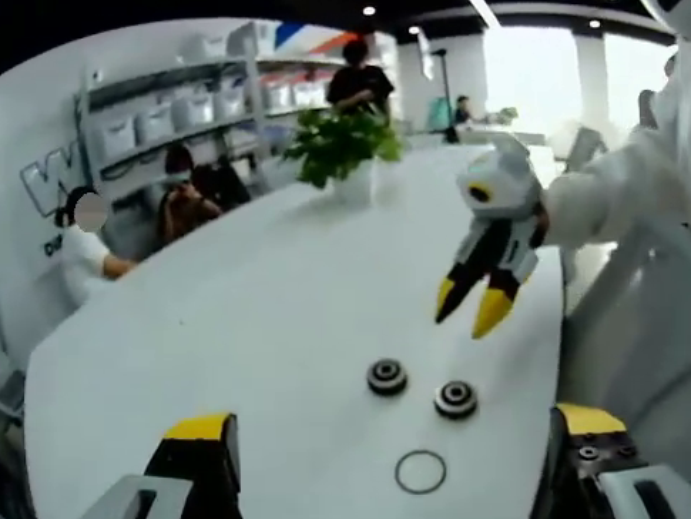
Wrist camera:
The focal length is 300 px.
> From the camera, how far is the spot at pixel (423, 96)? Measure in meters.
4.42 m.
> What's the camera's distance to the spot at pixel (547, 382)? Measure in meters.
0.25 m.
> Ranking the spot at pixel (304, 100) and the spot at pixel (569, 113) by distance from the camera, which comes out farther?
The spot at pixel (569, 113).
